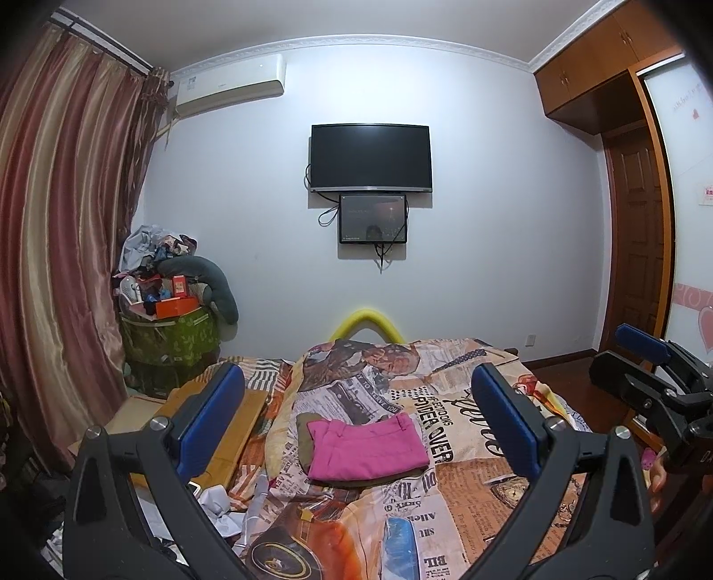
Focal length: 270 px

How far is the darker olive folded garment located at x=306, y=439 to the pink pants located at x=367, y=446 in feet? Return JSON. {"answer_ft": 0.5}
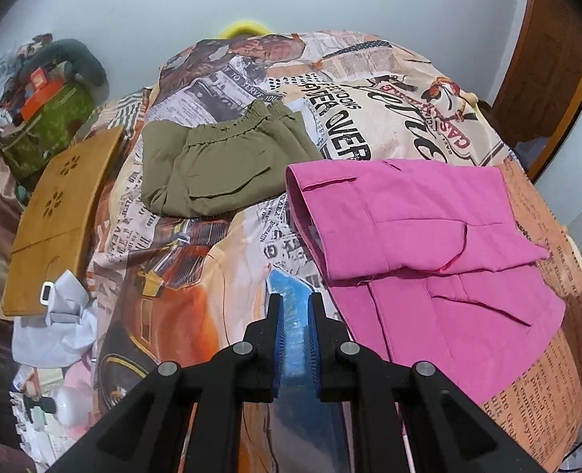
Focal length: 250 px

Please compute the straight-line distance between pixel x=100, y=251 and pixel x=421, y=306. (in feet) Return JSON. {"answer_ft": 1.6}
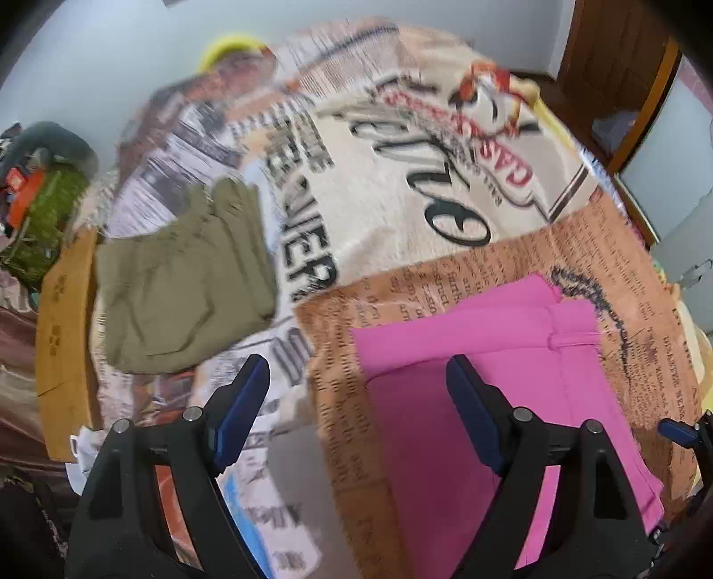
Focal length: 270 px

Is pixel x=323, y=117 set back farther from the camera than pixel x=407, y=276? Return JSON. {"answer": true}
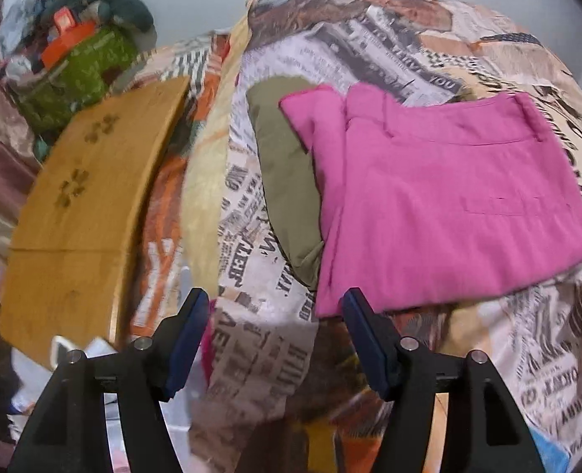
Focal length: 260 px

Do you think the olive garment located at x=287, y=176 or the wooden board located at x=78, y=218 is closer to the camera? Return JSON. {"answer": "olive garment"}
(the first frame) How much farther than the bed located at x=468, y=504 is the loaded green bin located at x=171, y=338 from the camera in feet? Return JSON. {"answer_ft": 3.1}
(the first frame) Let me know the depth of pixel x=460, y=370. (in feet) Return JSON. {"answer_ft": 2.7}
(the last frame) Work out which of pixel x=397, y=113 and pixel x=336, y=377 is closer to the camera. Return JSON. {"answer": "pixel x=336, y=377"}
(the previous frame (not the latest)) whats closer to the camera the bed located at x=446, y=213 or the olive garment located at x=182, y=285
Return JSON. {"answer": "bed"}
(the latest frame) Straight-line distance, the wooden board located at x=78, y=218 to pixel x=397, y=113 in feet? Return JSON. {"answer_ft": 1.3}
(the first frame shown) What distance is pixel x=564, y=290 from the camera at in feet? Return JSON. {"answer_ft": 5.7}
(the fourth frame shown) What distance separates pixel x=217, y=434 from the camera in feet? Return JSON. {"answer_ft": 0.4}
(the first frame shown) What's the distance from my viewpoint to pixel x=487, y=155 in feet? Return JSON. {"answer_ft": 5.1}
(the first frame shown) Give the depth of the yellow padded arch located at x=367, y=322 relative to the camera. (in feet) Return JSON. {"answer_ft": 5.6}
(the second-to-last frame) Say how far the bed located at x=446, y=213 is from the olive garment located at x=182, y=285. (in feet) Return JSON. {"answer_ft": 0.9}
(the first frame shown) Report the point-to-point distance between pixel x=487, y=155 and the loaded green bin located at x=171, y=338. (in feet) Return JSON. {"answer_ft": 7.5}
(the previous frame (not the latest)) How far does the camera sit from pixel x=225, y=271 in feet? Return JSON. {"answer_ft": 0.8}
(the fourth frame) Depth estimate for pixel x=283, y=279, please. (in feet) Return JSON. {"answer_ft": 0.5}
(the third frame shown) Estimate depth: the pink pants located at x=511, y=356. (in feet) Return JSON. {"answer_ft": 0.5}
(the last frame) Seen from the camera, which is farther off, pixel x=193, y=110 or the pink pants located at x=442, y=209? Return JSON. {"answer": "pixel x=193, y=110"}
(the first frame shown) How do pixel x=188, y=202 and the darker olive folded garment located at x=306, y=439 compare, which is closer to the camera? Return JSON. {"answer": "darker olive folded garment located at x=306, y=439"}
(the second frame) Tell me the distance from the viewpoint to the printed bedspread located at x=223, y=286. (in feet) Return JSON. {"answer_ft": 0.8}
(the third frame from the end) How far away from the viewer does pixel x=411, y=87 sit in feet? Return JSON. {"answer_ft": 1.5}
